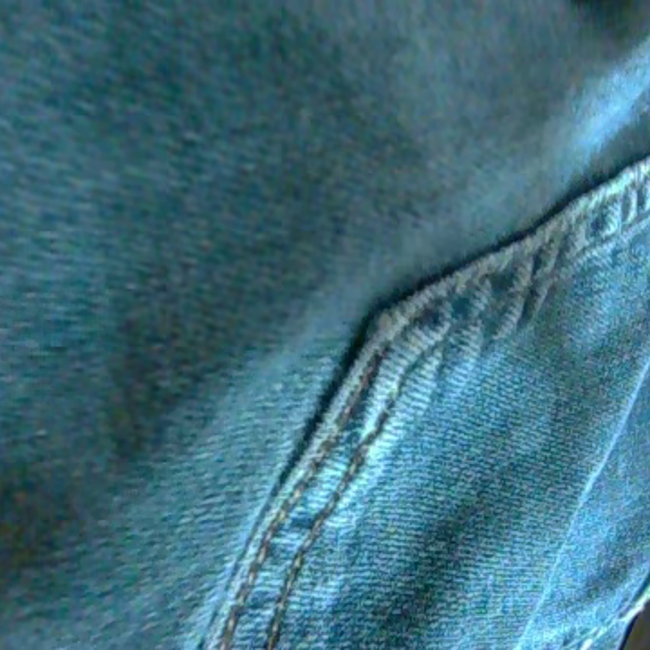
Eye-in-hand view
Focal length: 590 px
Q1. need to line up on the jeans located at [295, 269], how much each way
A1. 9 millimetres to the left, 52 millimetres up

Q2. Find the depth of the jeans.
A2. 57 millimetres

